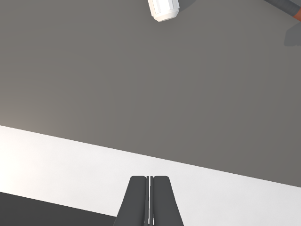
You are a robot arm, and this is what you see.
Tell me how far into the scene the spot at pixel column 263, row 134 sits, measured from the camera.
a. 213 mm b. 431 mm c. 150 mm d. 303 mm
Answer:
a.
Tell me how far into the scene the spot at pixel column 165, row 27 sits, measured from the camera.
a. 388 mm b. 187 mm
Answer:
b.
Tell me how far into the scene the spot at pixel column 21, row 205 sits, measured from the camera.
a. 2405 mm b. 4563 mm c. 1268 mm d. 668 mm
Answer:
c.
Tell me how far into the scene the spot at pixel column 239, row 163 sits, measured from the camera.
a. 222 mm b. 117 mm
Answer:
a.
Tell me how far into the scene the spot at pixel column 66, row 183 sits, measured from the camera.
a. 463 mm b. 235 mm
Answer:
b.
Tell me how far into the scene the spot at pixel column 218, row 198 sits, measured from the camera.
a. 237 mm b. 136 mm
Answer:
a.
